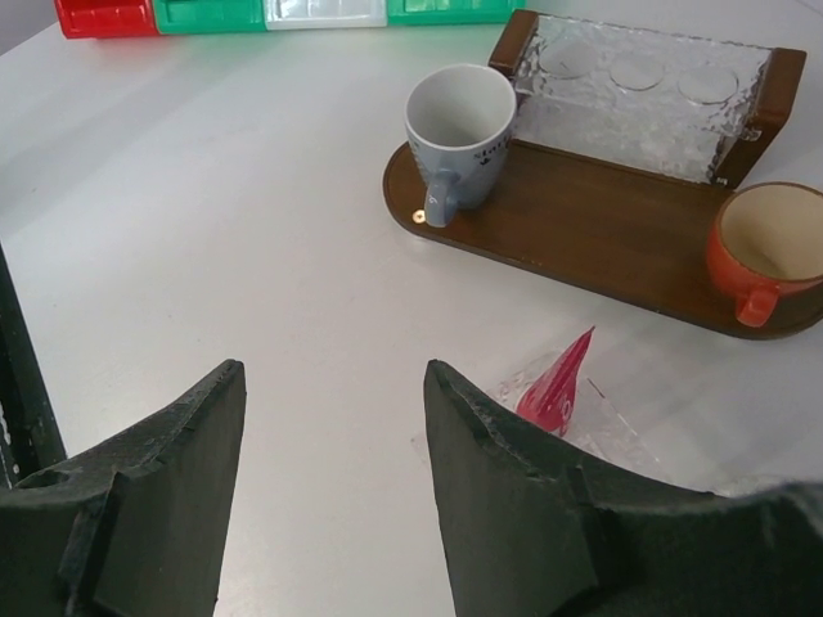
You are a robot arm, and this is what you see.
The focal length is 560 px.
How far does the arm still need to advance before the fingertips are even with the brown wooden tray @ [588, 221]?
21 cm

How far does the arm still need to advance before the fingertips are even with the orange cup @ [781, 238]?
15 cm

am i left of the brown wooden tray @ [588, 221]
Yes

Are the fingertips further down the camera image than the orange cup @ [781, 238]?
Yes

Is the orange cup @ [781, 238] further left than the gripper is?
No

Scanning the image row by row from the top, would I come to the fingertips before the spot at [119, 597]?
Yes

